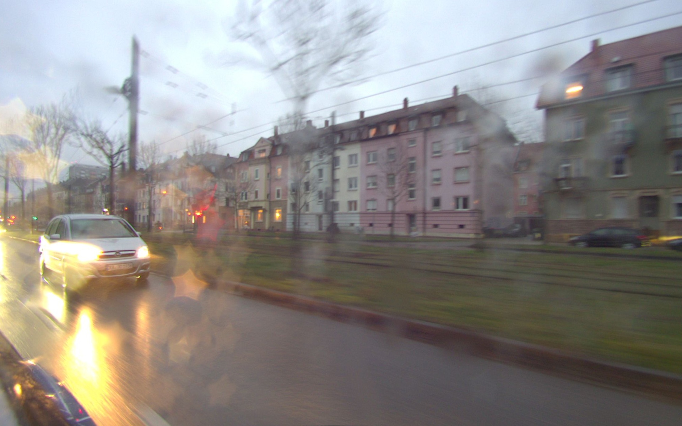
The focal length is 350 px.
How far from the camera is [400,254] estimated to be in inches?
582

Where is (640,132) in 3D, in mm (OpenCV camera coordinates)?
(24401, -6156, 28355)

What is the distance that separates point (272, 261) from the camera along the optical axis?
37.7 ft

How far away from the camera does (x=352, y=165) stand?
4825 cm

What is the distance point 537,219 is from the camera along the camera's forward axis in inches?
1976

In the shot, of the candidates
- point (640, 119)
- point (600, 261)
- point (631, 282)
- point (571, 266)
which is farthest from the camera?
point (640, 119)

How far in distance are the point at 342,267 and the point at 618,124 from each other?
31.7 metres

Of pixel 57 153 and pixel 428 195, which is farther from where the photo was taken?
pixel 428 195

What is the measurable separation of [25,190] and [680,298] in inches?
1776

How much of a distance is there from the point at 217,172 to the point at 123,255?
87.2ft

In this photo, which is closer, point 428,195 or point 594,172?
point 594,172

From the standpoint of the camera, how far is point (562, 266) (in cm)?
1078

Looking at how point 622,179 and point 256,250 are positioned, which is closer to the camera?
point 256,250

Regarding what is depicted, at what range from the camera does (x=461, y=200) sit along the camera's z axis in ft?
125

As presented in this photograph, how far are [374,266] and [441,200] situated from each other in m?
36.6

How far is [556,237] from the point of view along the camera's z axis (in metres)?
31.9

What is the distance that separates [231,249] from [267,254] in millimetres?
2897

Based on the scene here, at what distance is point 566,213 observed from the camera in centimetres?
3168

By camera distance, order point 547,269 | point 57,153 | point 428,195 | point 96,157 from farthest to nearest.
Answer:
1. point 428,195
2. point 57,153
3. point 96,157
4. point 547,269

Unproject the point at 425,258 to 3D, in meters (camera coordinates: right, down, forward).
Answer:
(3.32, 1.69, 13.08)

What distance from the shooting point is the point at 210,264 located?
10.3 metres

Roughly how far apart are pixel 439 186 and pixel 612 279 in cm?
3222

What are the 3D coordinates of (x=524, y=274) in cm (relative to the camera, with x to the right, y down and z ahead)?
(476, 154, 895)
